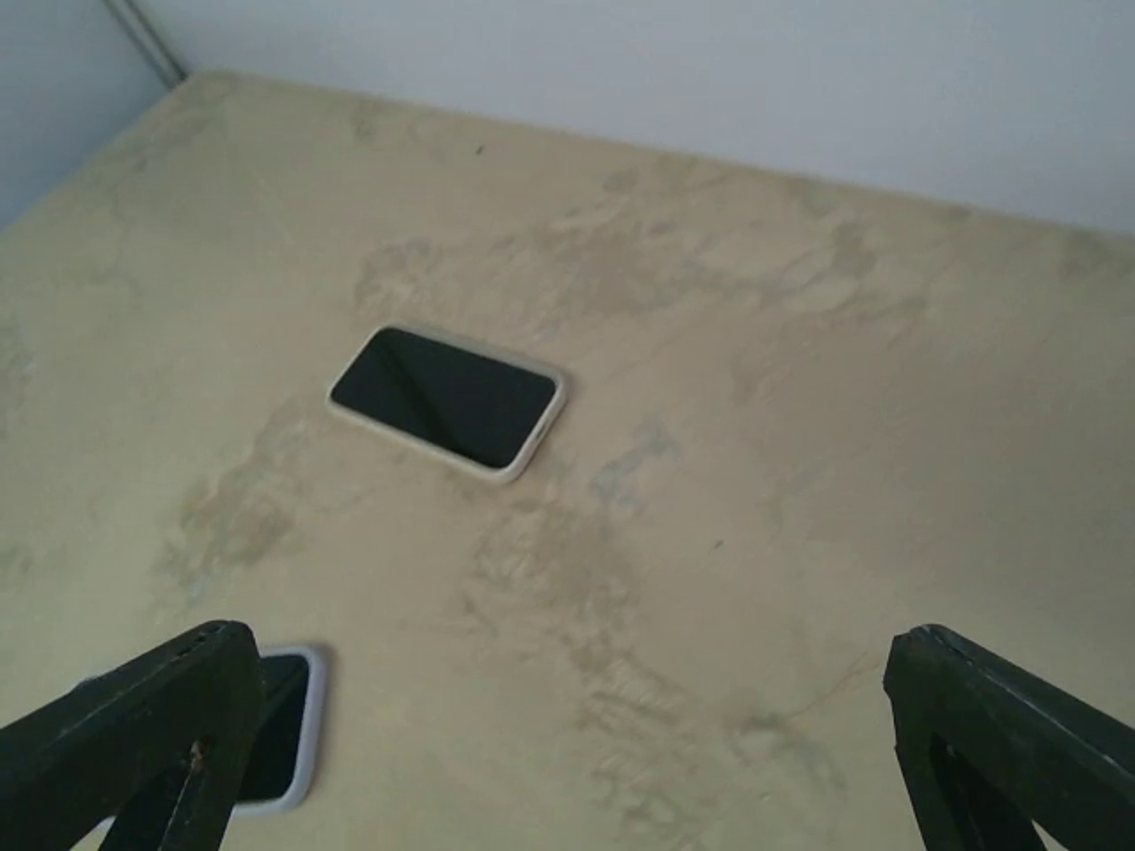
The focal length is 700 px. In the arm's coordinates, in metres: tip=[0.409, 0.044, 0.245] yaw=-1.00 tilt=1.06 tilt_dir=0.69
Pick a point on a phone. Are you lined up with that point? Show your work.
Phone: at (479, 406)
Where the gripper would land, going straight down: (689, 814)
Error right in the picture ~ -0.107 m
Error up in the picture ~ 0.213 m
Picture right, in the arm's axes = (cos(yaw), sin(yaw)) = (cos(-1.00), sin(-1.00)) = (0.540, -0.841)
Picture up, in the arm's axes = (-sin(yaw), cos(yaw)) = (0.841, 0.540)
Move = error right * picture right + error up * picture up = -0.107 * (0.540, -0.841) + 0.213 * (0.841, 0.540) = (0.121, 0.205) m
New position = tip + move = (0.409, 0.044) + (0.121, 0.205) = (0.530, 0.249) m
Length of the move = sqrt(0.121**2 + 0.205**2) = 0.238 m
Lined up (within 0.02 m)? 0.238 >= 0.02, so no
